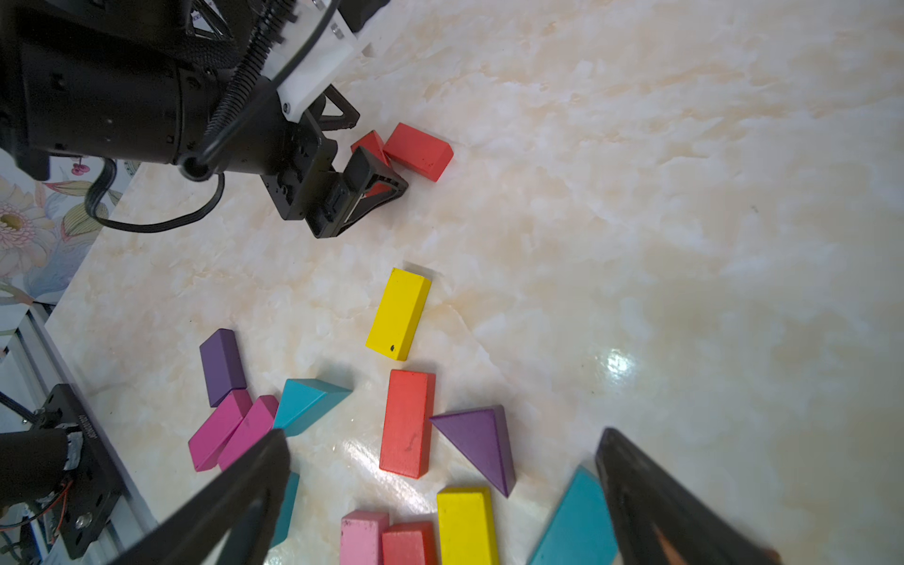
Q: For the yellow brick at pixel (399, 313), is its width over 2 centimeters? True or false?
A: True
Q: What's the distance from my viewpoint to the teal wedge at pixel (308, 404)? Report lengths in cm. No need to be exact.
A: 23 centimeters
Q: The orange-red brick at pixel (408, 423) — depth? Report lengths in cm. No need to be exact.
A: 21 centimeters
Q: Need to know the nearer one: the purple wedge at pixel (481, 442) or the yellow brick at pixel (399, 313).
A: The purple wedge
